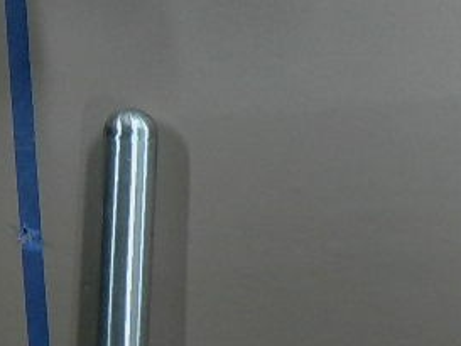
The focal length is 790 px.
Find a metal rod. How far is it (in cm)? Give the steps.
Location: (129, 130)
Edges: (99, 307), (147, 309)
Apparent span = √((147 − 99)² + (309 − 307)²) = 48 px
Real span ≈ 2.1 cm
Depth = focal length × real span ÷ apparent span = 790 × 2.1 ÷ 48 = 34.6 cm
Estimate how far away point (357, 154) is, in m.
0.365
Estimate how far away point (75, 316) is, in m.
0.365
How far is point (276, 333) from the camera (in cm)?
36.6
